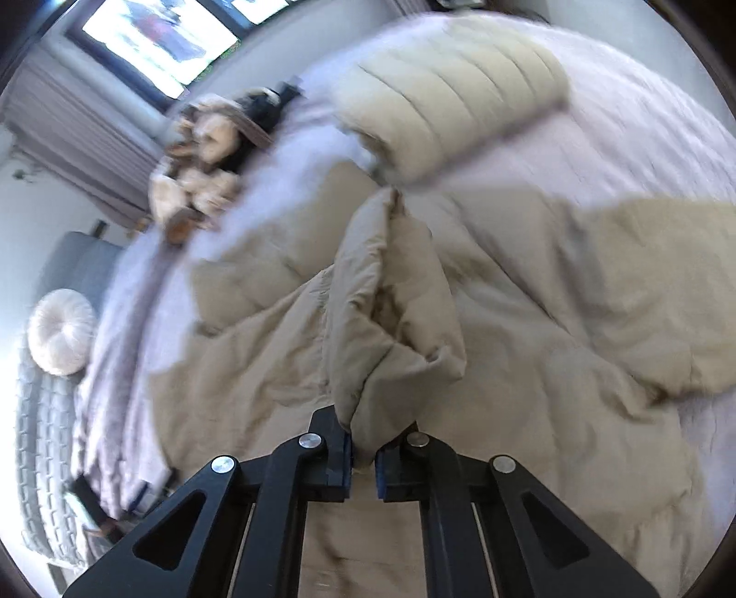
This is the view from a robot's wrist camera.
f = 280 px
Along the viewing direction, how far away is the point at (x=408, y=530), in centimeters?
14.0 centimeters
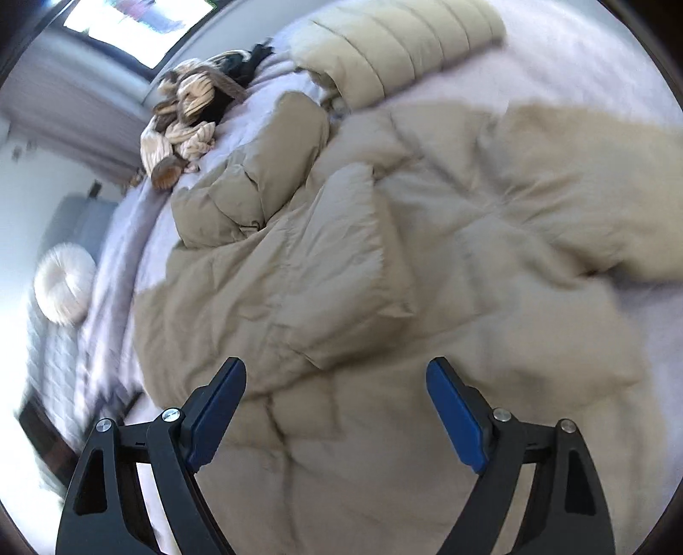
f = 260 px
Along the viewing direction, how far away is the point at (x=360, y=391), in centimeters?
16.0 centimeters
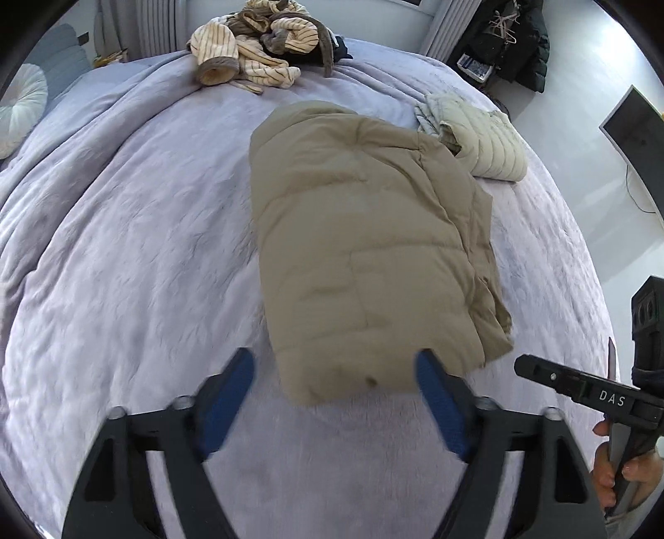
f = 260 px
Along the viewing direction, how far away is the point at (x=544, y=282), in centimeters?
39.2 centimeters
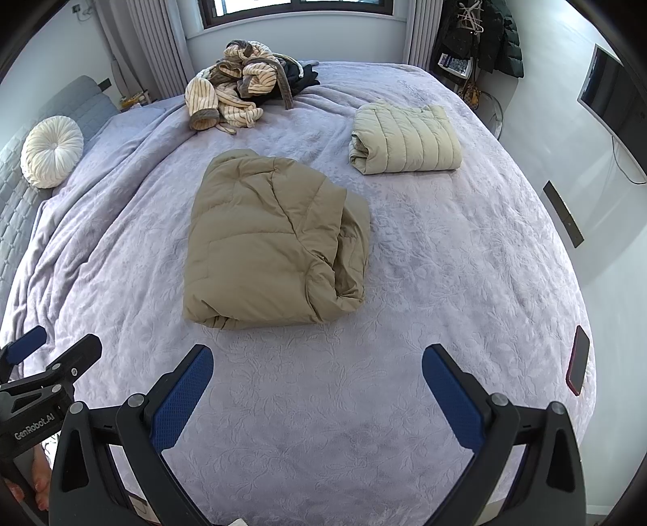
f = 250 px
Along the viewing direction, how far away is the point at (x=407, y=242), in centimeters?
46.3 centimeters
